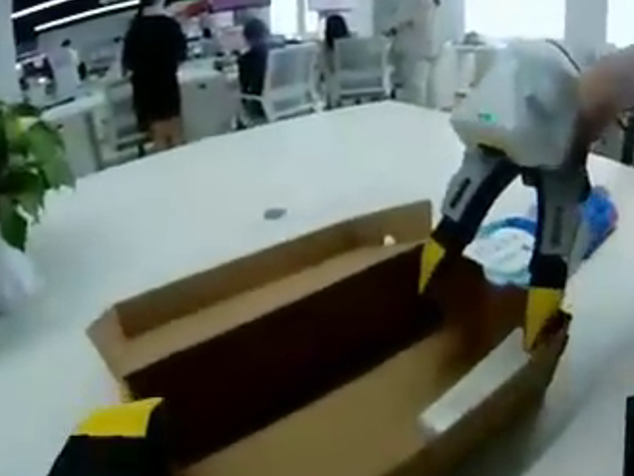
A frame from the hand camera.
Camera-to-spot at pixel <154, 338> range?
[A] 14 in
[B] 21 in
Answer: A
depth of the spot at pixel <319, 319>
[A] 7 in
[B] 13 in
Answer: B
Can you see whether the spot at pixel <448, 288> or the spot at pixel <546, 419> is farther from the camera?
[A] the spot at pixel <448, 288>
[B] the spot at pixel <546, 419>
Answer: A
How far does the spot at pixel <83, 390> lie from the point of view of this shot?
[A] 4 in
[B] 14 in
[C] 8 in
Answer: B
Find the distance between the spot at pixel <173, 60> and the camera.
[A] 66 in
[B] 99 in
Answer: B
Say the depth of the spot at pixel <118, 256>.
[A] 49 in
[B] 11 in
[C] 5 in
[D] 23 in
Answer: D
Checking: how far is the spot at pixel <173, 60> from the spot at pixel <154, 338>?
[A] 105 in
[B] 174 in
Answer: A
